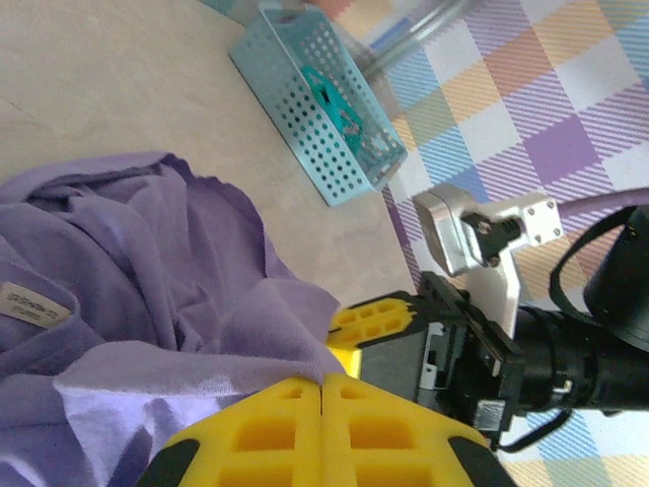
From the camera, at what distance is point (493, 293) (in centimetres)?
20.7

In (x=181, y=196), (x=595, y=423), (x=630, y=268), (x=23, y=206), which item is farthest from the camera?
(x=595, y=423)

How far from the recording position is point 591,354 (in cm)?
21.1

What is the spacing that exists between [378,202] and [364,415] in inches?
27.37

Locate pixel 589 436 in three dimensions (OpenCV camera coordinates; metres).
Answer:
(0.437, 0.309, 0.635)

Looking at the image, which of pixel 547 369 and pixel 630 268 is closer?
pixel 630 268

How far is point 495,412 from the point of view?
18.6 centimetres

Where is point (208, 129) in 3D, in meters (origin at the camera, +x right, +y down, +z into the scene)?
(-0.131, -0.137, 0.473)

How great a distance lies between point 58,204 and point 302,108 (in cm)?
34.7

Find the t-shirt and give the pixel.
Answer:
[254,336]

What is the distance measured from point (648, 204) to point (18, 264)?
33.6cm

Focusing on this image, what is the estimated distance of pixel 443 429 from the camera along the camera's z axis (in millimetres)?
65

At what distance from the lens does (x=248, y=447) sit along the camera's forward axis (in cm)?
7.1

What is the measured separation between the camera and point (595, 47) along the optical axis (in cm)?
62.4

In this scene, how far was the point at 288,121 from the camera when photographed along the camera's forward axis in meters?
0.56

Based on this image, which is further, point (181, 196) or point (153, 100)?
point (153, 100)

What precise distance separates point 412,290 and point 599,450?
0.38m

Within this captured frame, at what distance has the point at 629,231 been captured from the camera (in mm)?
190
